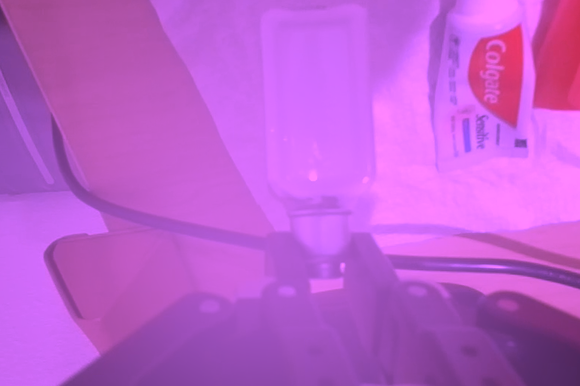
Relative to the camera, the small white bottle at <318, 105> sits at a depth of 15.5 cm.
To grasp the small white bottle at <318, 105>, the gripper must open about 3.1 cm.
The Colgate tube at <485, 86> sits 21.3 cm from the camera.
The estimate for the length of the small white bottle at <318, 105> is 7.6 cm.
